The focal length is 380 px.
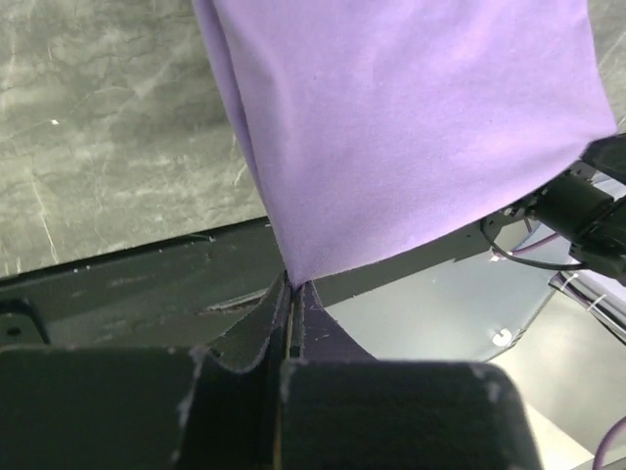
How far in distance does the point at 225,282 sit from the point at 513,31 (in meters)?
0.25

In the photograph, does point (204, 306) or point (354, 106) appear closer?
point (354, 106)

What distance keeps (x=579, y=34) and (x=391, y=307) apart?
0.30 meters

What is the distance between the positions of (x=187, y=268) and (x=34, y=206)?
0.10 m

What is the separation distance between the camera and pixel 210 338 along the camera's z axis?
0.30 metres

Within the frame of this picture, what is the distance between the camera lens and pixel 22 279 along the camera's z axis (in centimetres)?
20.8

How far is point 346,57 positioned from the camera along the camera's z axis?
189mm

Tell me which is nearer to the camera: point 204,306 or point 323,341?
point 323,341

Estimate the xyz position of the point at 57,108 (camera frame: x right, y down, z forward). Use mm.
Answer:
(-113, -57, 168)

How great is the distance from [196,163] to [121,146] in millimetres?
40

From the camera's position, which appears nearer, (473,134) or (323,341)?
(323,341)

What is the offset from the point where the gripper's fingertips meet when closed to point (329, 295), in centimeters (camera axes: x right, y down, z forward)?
(2.2, 3.6, 21.2)

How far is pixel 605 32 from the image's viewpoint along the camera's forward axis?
1.104ft

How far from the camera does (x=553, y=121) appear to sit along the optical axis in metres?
0.23

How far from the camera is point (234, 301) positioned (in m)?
0.30

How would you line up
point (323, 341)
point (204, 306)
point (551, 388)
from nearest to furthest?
point (323, 341) → point (204, 306) → point (551, 388)

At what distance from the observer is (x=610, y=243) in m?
0.37

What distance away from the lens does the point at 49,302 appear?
8.73 inches

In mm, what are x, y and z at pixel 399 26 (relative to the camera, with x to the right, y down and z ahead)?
(45, -108, 196)

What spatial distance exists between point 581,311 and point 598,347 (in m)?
0.08

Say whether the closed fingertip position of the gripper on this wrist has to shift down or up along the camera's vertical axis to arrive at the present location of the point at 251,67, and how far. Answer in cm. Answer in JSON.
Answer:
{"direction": "up", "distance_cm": 9.3}

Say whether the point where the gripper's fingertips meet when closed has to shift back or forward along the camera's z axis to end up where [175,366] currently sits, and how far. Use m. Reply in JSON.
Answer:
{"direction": "back", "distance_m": 0.116}

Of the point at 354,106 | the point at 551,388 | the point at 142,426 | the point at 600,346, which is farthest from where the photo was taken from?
the point at 551,388

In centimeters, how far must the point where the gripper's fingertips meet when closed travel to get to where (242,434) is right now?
9.4

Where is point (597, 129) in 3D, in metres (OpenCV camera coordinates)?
(0.180, -0.068, 0.239)

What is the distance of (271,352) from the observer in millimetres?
76

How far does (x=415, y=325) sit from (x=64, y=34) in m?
0.48
